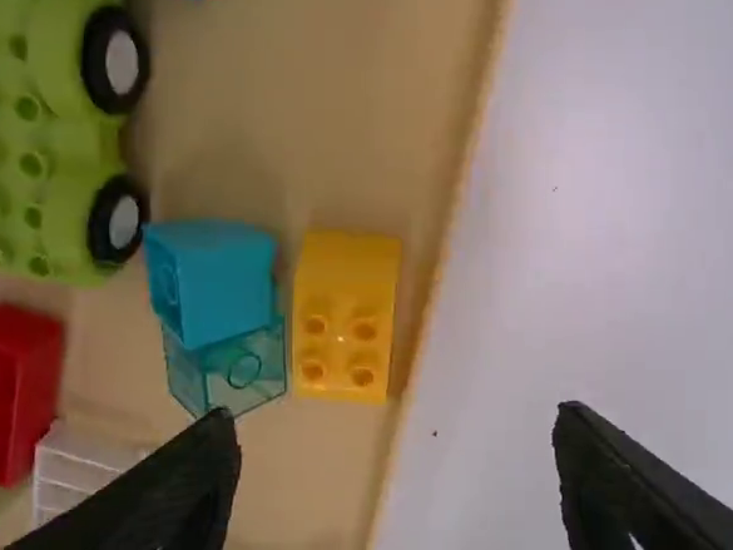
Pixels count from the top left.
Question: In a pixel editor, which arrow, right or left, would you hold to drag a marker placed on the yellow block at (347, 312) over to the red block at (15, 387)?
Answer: Left

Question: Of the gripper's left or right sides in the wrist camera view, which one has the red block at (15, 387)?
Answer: Left

